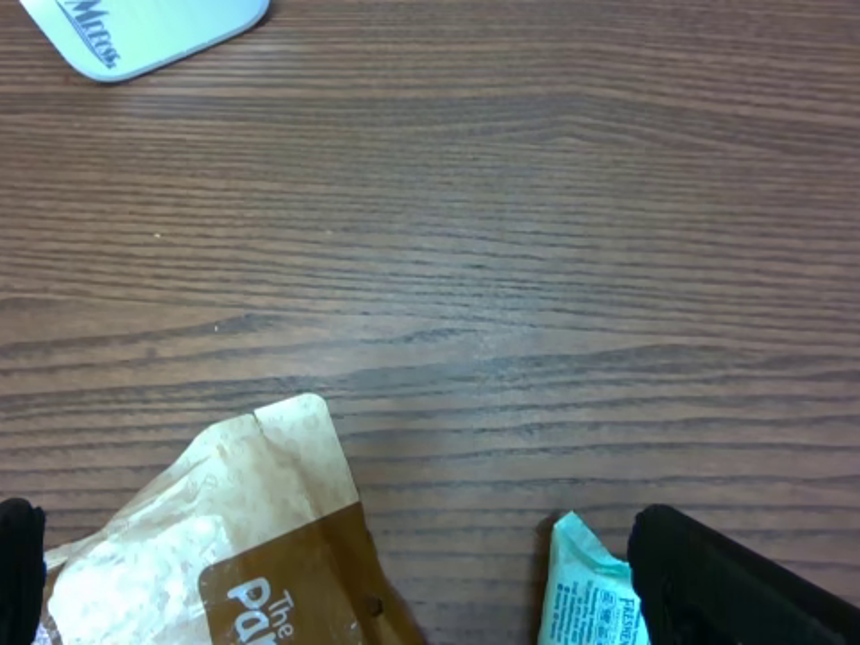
Q: What's the camera depth reading for the brown bag at (269, 538)? Use a full sentence.
A: The depth at the brown bag at (269, 538) is 19.5 centimetres.
Q: the move, not forward, that aims the claw at the brown bag at (269, 538)? Use a full sentence.
A: The horizontal and vertical correction to target the brown bag at (269, 538) is 2.8 centimetres to the left and 7.7 centimetres down.
